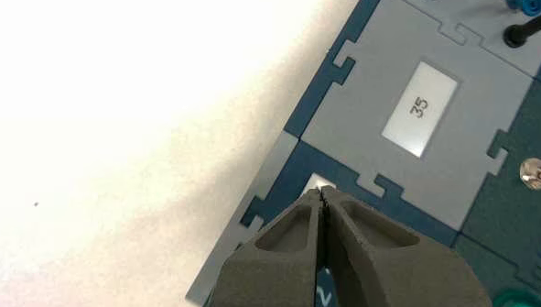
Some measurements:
viewer distance to the surface at 247,46 (inches): 8.6
the surface at 104,162 depth from viewpoint (inches): 8.3
measured distance the surface at 241,132 to the surface at 355,118 (inches): 2.4
the surface at 394,120 depth (from camera) (inches): 8.4
the surface at 241,132 camera range (inches): 8.4
the surface at 274,61 camera distance (inches): 8.5
depth to the surface at 220,146 (inches): 8.3
